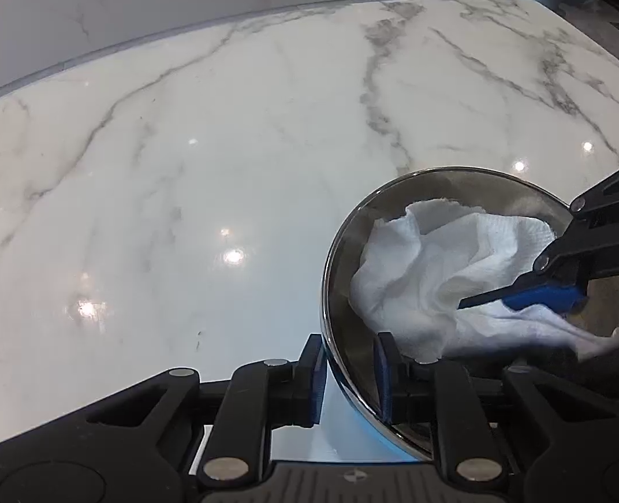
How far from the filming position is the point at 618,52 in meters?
1.33

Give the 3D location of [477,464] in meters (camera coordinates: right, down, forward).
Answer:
(0.026, 0.034, 0.059)

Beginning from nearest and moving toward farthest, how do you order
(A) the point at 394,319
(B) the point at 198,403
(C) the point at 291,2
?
(B) the point at 198,403
(A) the point at 394,319
(C) the point at 291,2

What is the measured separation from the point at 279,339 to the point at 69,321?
12.0cm

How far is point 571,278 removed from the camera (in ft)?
0.43

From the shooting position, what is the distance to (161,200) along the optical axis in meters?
0.26

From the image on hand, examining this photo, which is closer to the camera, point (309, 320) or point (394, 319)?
point (394, 319)

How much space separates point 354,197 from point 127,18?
47.87 inches

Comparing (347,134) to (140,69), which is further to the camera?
(140,69)

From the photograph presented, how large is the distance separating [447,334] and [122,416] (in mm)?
124

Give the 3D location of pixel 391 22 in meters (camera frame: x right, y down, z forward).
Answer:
(0.084, -0.249, 0.414)

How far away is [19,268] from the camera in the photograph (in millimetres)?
230

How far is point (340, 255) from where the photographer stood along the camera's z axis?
0.16 m

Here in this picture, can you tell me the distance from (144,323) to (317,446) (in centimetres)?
10.8

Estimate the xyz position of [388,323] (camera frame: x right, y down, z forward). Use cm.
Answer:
(3.0, 2.7, 16.1)

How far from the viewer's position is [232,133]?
29.8 centimetres

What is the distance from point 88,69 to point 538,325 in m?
0.43

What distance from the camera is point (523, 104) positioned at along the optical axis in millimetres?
337

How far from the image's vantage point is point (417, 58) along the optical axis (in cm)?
36.9

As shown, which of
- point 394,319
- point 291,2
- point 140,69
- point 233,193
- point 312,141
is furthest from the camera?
point 291,2

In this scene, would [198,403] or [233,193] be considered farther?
[233,193]

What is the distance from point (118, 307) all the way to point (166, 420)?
16.0 cm

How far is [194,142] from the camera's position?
0.29 meters
